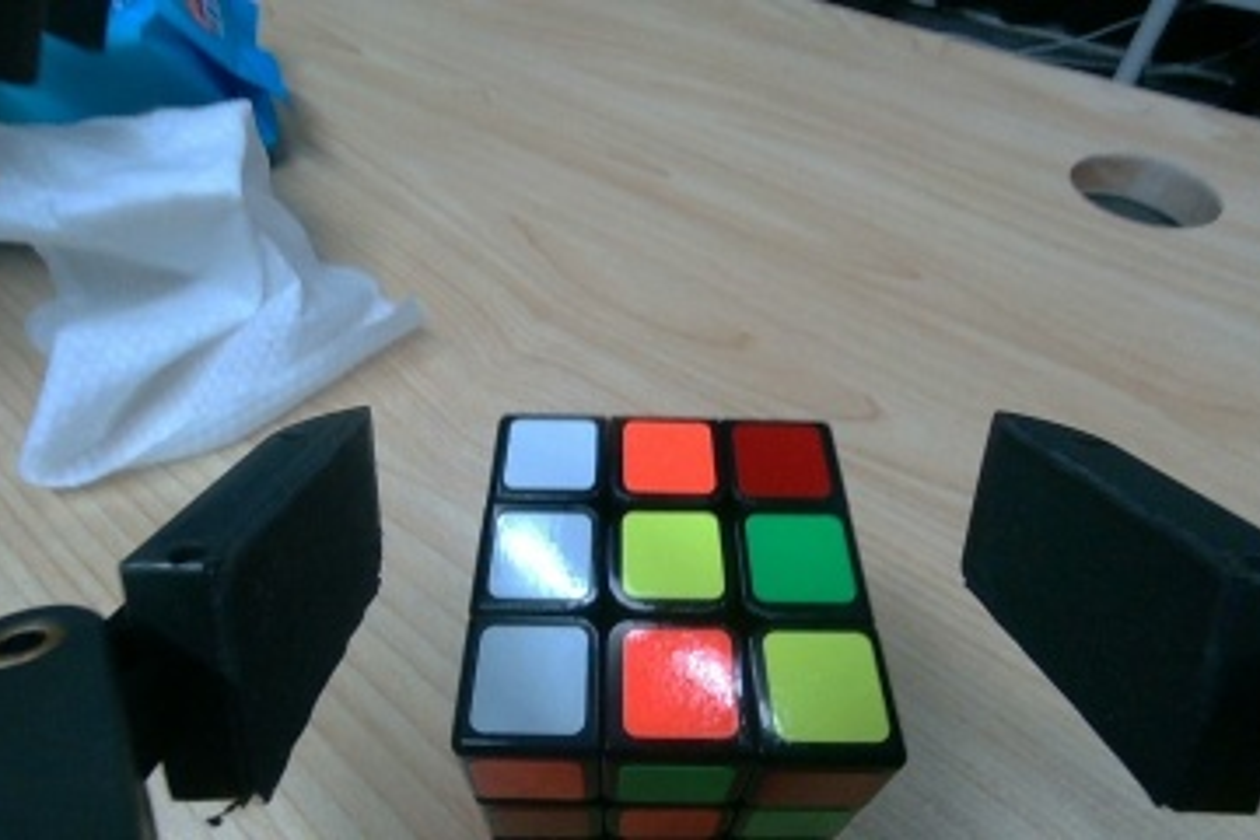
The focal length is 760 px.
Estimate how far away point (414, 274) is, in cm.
24.4
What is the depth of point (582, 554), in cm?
9.2
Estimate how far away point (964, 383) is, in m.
0.210
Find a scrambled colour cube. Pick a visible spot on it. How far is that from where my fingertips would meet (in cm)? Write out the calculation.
Where the fingertips would meet: pixel (657, 463), depth ≈ 11.2 cm
Scrambled colour cube: pixel (670, 561), depth ≈ 9.1 cm
Ahead = object depth − fingertip depth = 9.1 − 11.2 = -2.1 cm
Right of the fingertips ≈ 0.0 cm
Down from the fingertips ≈ 1.0 cm
Total distance = √(ahead² + right² + down²) = √((-2.1)² + 0.0² + 1.0²) = 2.3 cm
